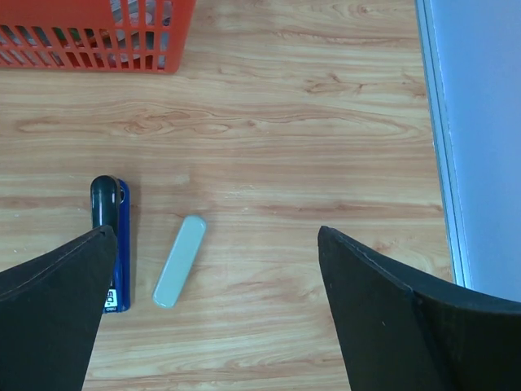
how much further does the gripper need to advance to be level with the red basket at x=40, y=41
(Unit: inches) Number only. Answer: 10.4
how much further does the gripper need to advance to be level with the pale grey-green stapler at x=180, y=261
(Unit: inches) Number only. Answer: 4.0
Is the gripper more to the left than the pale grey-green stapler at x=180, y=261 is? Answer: No.
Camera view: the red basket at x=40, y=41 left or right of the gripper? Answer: left
